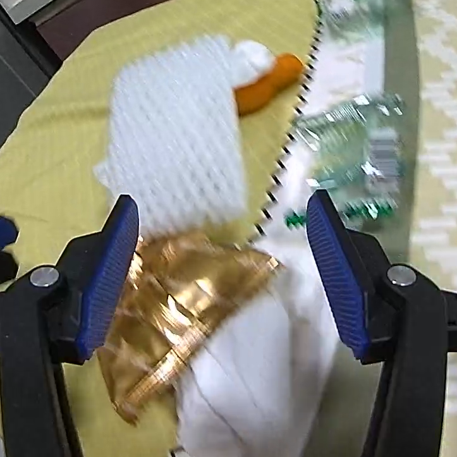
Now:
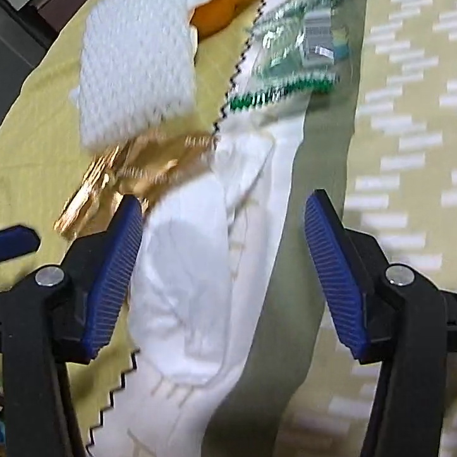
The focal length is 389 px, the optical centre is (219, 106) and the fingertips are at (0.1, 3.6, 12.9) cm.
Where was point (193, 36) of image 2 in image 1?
[240, 129]
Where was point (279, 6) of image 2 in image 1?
[331, 106]
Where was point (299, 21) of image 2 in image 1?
[355, 130]
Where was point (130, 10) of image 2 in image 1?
[170, 85]
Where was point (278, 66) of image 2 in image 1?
[333, 179]
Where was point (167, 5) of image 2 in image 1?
[214, 89]
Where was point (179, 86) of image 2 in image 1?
[232, 194]
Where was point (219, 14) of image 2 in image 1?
[259, 94]
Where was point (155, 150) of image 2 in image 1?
[203, 262]
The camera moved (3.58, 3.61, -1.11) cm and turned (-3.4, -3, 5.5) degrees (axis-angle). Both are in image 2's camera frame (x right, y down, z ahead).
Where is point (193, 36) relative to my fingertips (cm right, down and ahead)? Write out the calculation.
Same point in image 1: (240, 129)
Lens distortion: small
Without the rotation = (240, 129) rotated by (3.4, 3, -5.5) degrees = (261, 103)
Shift in x = 261 - 193 = 68 px
Pixels from centre = 261 - 219 = 42 px
Depth = (focal length * move right - pixels from centre * move ahead) / shift = (389 * 3.58 - 42 * (-1.11)) / 68 = (1392.62 - (-46.62)) / 68 = 1439.24 / 68 = 21.2 cm
Right of the camera = (x - centre x) * depth / focal length = (193 - 219) * 21.2 / 389 = -1.4 cm
Down from the camera = (y - centre y) * depth / focal length = (36 - 106) * 21.2 / 389 = -3.8 cm
From the fingertips = (right, down, depth) - fingertips = (-1.4, -3.8, 21.2) - (0.1, 3.6, 12.9) = (-1.5, -7.4, 8.3) cm
Is that point where the fingertips would close? no
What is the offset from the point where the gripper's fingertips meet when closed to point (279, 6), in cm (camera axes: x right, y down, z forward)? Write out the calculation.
Same point in image 1: (331, 106)
Lens distortion: small
Without the rotation = (331, 106) rotated by (3.4, 3, -5.5) degrees = (352, 71)
Shift in x = 352 - 279 = 73 px
Pixels from centre = 352 - 219 = 133 px
Depth = (focal length * move right - pixels from centre * move ahead) / shift = (389 * 3.58 - 133 * (-1.11)) / 73 = (1392.62 - (-147.63)) / 73 = 1540.25 / 73 = 21.1 cm
Right of the camera: about 3.3 cm
Down from the camera: about -5.6 cm
From the fingertips = (right, down, depth) - fingertips = (3.3, -5.6, 21.1) - (0.1, 3.6, 12.9) = (3.2, -9.2, 8.2) cm
Is that point where the fingertips would close? no
